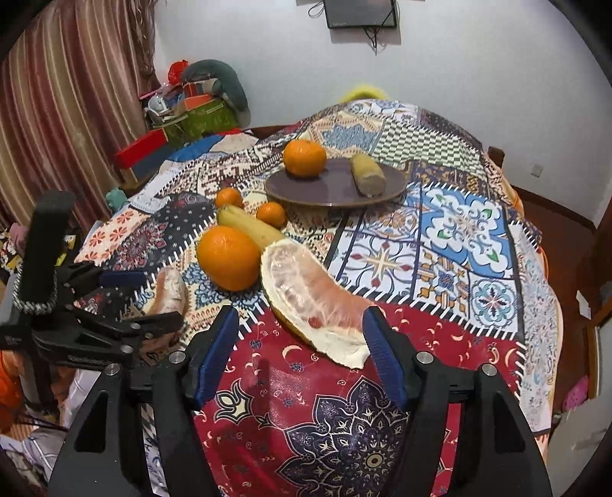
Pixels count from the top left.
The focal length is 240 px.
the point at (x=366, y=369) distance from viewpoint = 14.5 cm
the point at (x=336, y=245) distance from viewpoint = 23.8 cm
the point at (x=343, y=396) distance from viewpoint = 13.4 cm
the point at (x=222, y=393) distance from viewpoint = 13.8 cm
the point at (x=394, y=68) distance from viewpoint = 97.3 cm
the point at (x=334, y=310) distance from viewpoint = 16.3 cm
